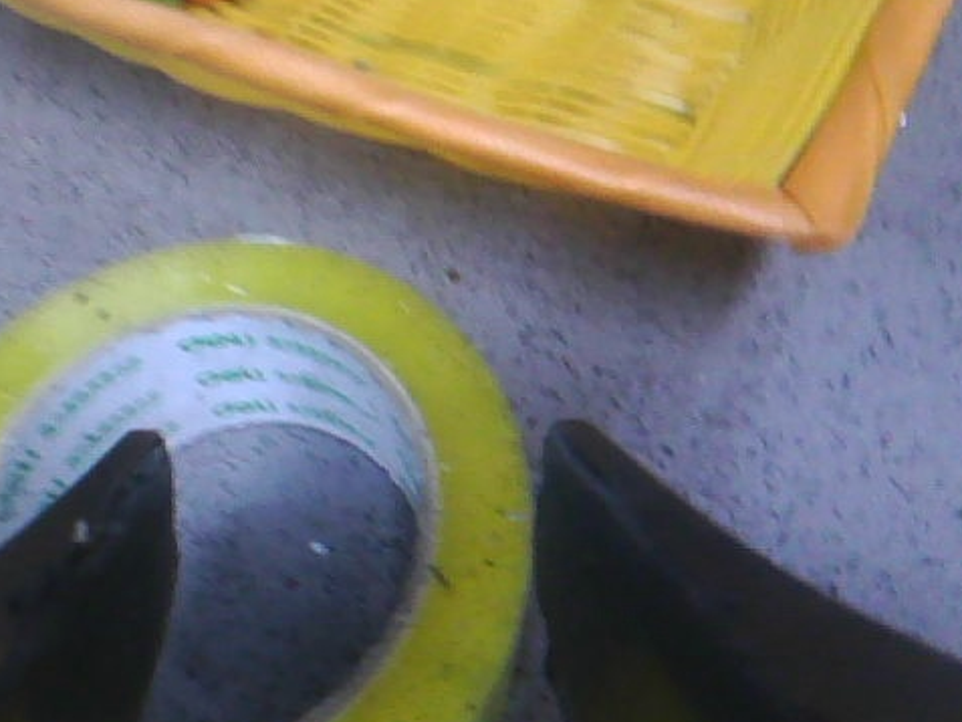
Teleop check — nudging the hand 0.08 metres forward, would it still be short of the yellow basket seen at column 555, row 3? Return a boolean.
True
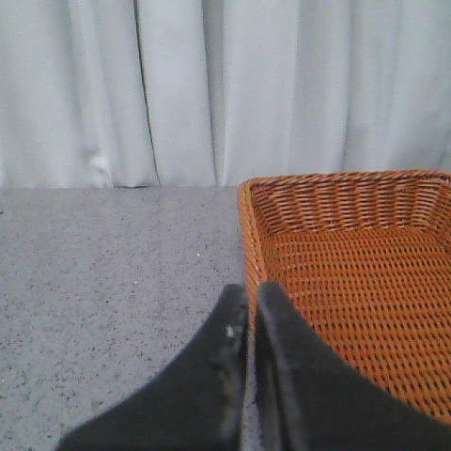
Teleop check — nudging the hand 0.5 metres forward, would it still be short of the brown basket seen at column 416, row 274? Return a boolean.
False
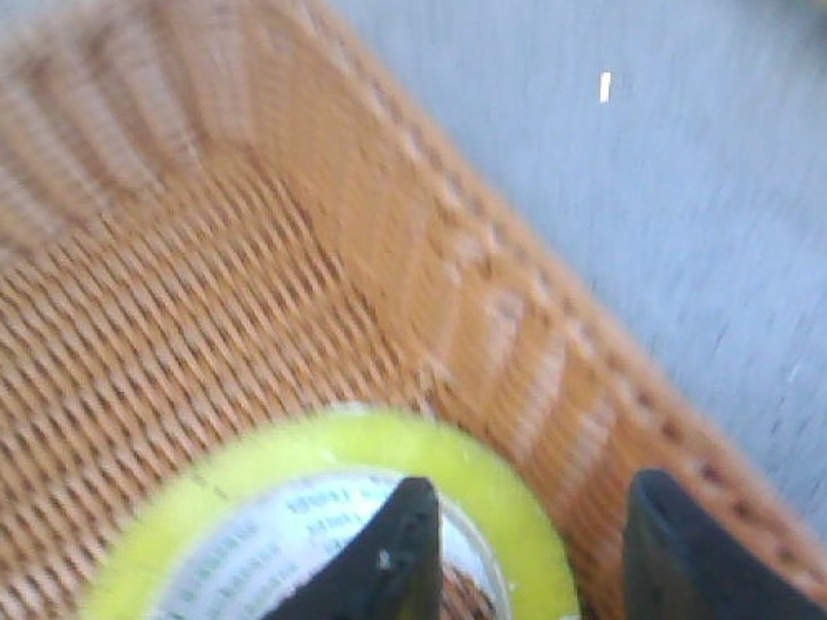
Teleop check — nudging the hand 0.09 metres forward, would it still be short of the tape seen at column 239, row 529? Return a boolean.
False
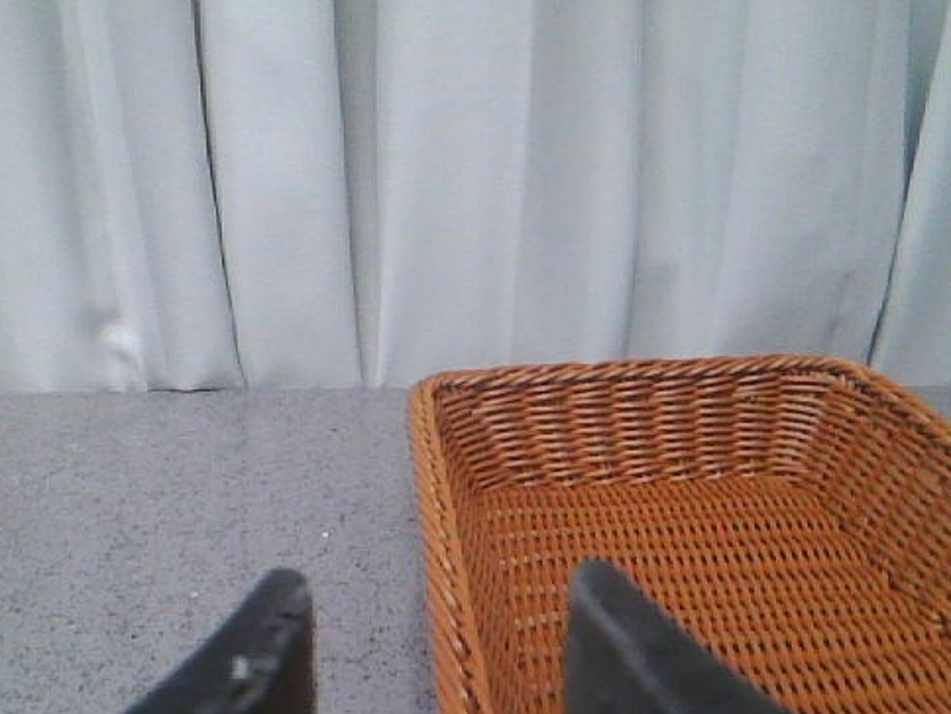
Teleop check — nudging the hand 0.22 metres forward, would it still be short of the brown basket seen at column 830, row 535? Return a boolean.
True
